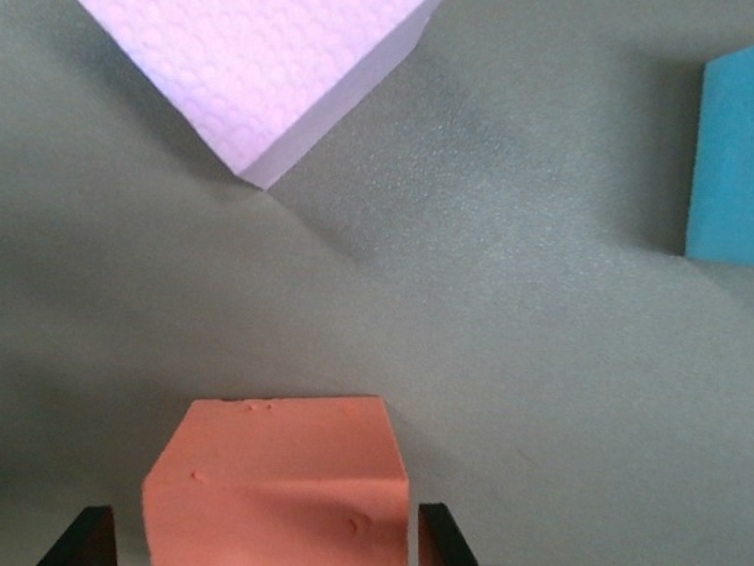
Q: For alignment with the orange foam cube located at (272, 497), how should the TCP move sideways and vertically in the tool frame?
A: Right 0.004 m, then up 0.025 m.
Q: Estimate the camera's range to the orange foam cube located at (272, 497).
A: Roughly 0.120 m.
